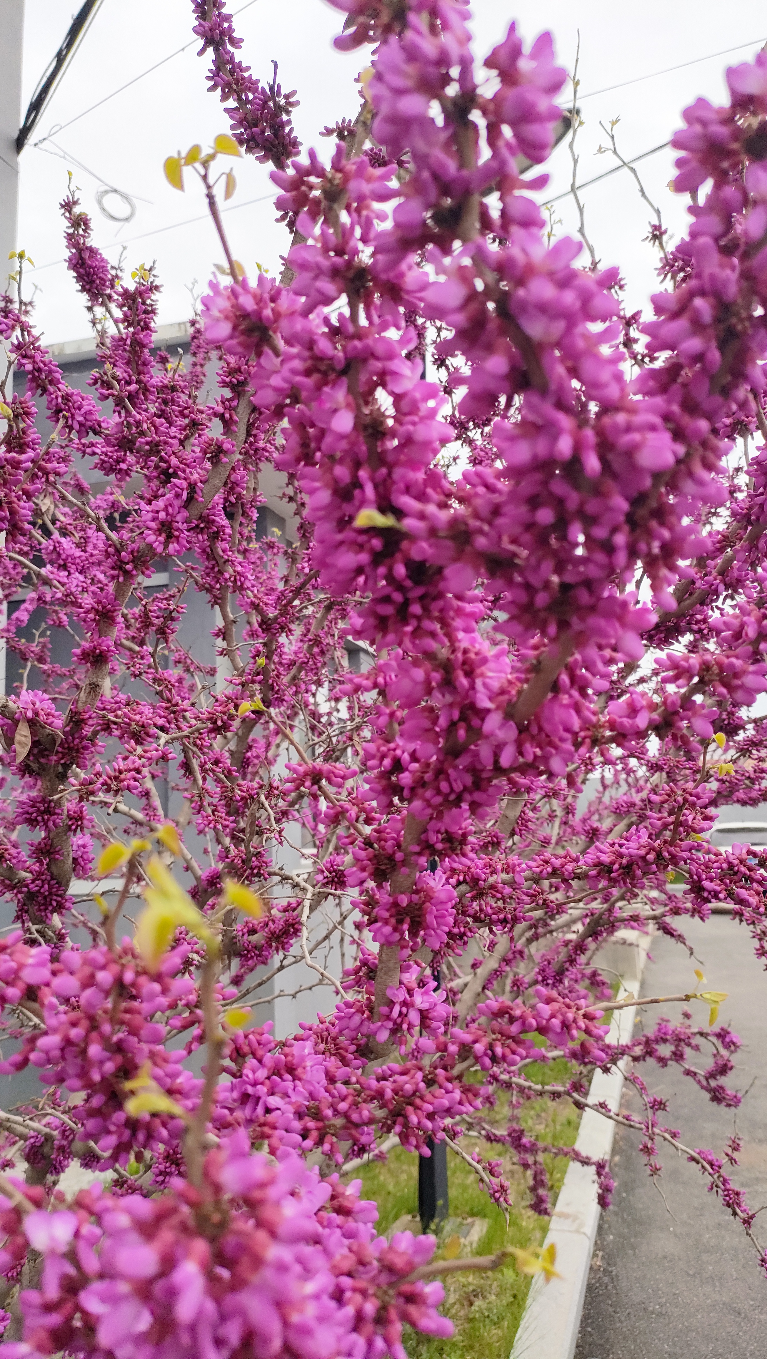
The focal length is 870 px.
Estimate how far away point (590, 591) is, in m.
0.76
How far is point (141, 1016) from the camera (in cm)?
77.2
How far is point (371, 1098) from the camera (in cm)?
106.1
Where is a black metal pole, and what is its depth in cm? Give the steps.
Pixel: (431, 1163)
Edge pixels: (431, 1226), (434, 859)
Size in the image = √((434 - 431)² + (1226 - 859)²) = 367 px
Real size ≈ 100.0 cm
Distance from the camera = focal length · real size / size in the image = 870 · 100.0 / 367 = 237.1 cm
